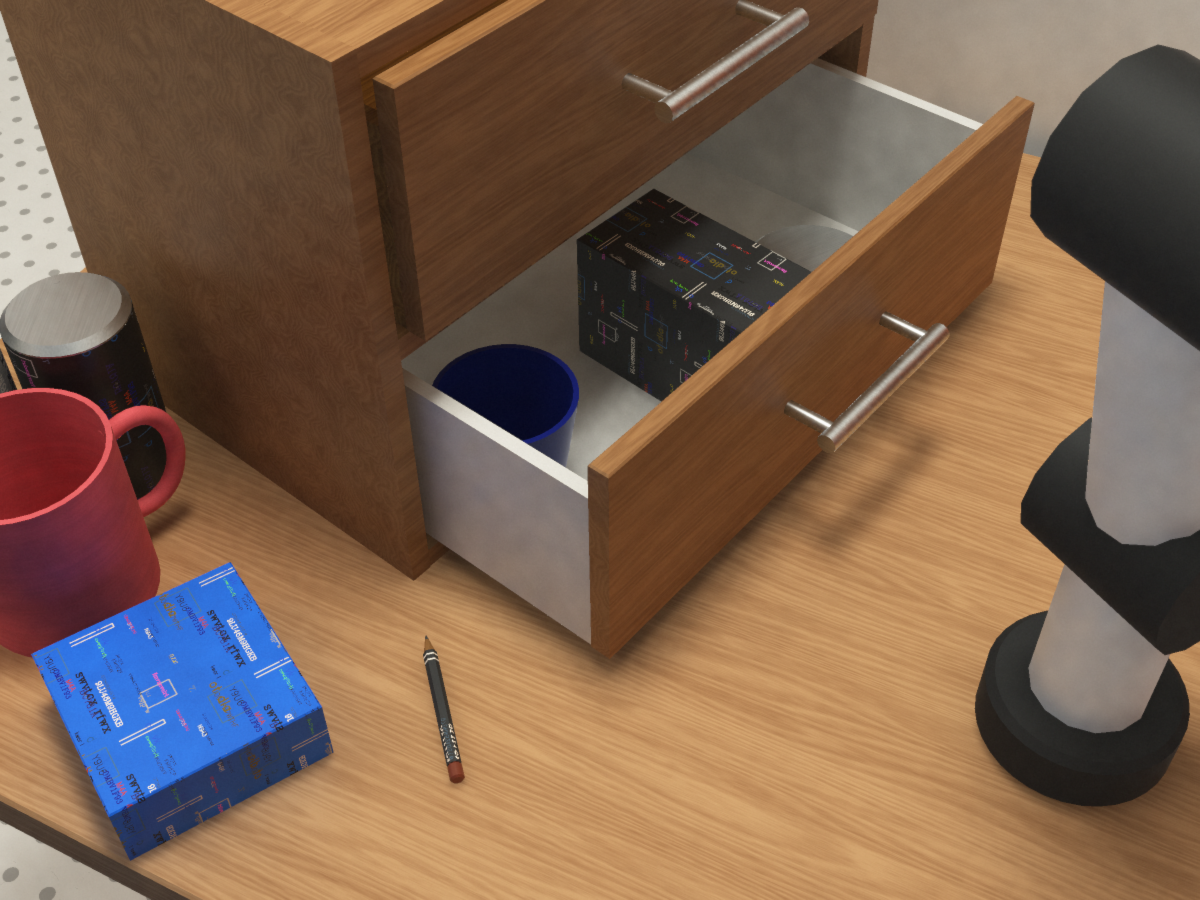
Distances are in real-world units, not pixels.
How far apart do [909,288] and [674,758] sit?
29.5 centimetres

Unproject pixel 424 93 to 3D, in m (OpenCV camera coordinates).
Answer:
(-0.070, -0.142, 0.577)

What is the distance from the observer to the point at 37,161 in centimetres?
211.1

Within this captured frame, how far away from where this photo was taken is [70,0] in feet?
2.144

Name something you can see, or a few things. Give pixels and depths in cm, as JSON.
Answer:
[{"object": "box", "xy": [670, 290], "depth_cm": 77.6}]

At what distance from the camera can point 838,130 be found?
0.913 m

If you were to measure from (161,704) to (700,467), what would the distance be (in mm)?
274

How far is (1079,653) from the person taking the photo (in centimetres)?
62.9

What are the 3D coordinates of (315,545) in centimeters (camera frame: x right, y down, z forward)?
(-15.5, 5.2, 78.6)

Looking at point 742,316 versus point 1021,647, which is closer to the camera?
point 1021,647

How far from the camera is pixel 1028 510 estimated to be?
1.987 feet

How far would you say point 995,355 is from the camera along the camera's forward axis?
0.888 metres

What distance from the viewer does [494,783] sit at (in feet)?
2.238

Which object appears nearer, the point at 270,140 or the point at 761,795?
the point at 270,140

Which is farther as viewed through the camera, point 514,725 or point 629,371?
point 629,371

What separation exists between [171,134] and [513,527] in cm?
24.3

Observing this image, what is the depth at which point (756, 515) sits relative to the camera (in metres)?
0.798

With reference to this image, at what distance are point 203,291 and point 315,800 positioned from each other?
10.28 inches
